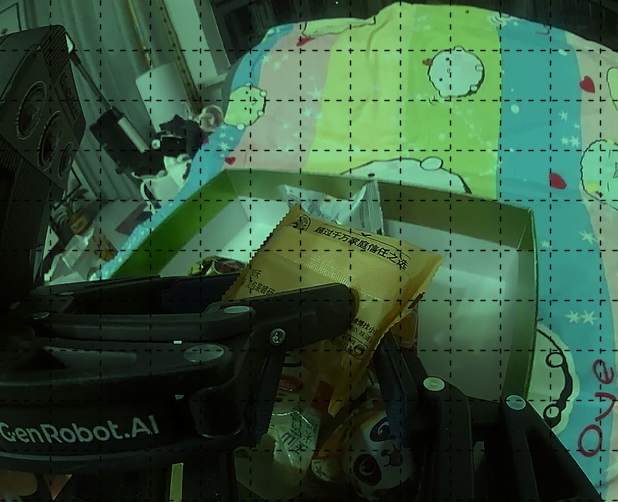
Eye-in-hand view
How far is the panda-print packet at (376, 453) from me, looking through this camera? 8.2 cm
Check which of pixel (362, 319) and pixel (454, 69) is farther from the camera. pixel (454, 69)
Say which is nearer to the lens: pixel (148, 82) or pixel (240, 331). pixel (240, 331)
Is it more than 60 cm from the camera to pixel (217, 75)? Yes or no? yes
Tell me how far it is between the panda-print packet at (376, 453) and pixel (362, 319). 5.2 cm
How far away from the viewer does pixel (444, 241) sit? 18.9 cm
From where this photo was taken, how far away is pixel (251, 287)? 12.3 cm
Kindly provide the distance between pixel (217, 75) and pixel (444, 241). 118.1 cm
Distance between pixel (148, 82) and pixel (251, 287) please 100.5 cm
